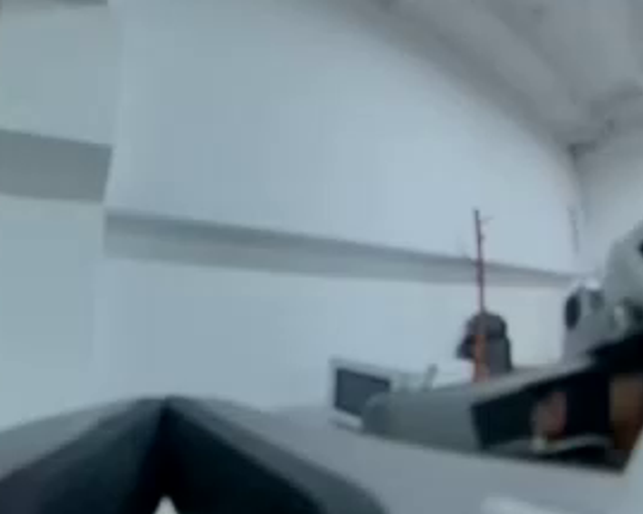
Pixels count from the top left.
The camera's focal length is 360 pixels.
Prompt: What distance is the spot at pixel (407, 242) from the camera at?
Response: Approx. 76.2 in

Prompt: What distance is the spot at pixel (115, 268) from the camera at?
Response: Approx. 43.3 in

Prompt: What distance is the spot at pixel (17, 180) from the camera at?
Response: Approx. 28.9 in

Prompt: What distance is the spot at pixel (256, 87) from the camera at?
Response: Approx. 56.4 in

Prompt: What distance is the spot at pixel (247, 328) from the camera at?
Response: Approx. 56.3 in

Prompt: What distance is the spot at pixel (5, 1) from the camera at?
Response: Approx. 24.6 in

